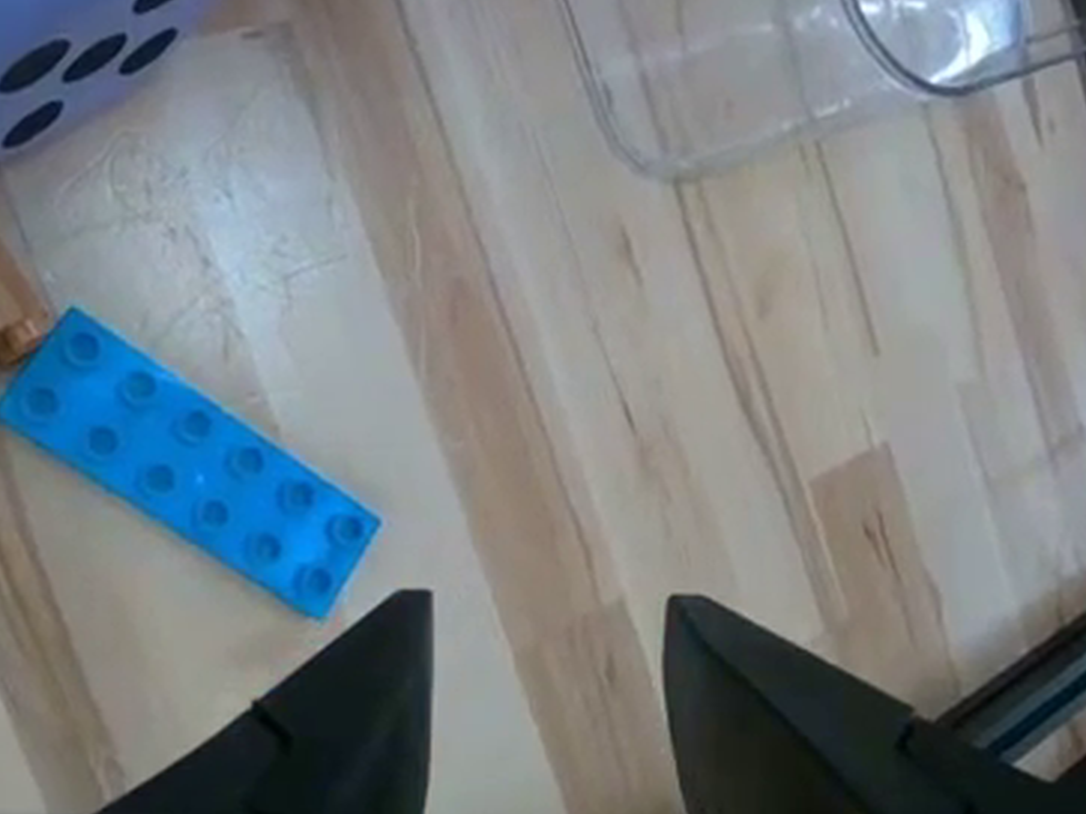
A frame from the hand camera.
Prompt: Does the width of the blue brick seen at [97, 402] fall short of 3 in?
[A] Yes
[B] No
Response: A

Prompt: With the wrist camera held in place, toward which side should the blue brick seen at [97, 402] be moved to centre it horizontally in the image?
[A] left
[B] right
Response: B

